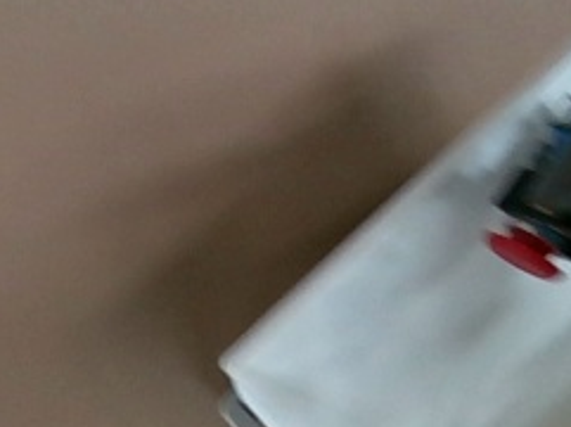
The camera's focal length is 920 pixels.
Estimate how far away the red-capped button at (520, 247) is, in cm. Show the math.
Actual size: about 3.5 cm
Edges: (489, 232), (557, 266)
Apparent size = sqrt((557 - 489)^2 + (266 - 232)^2) = 76 px
Depth = focal length * actual size / apparent size = 920 * 3.5 / 76 = 42.4 cm
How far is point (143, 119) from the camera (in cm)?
51.8
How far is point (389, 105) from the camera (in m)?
0.57
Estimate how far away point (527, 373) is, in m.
0.49
